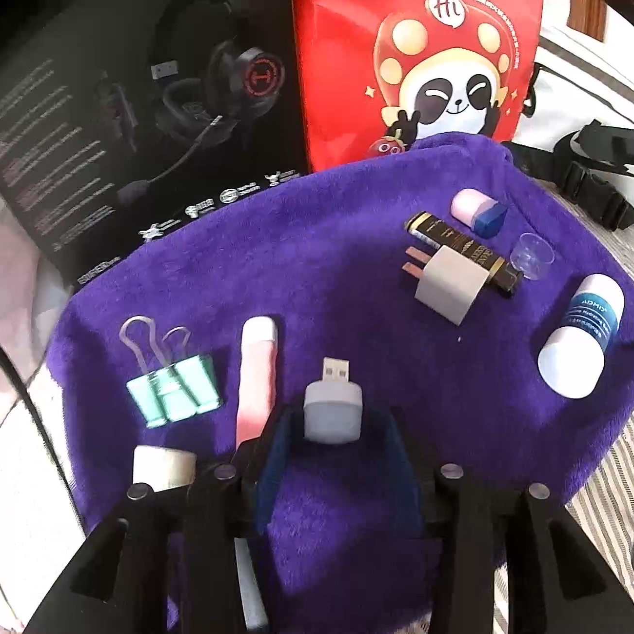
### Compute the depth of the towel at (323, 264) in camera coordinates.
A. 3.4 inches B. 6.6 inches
B

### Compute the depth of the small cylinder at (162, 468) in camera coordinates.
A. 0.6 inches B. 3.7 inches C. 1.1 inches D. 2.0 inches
B

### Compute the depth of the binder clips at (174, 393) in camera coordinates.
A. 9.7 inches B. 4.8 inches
B

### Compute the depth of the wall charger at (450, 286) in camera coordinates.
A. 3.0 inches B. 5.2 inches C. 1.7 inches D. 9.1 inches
B

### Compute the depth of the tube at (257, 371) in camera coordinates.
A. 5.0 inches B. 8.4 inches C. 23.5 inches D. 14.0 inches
A

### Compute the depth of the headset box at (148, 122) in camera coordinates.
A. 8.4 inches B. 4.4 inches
B

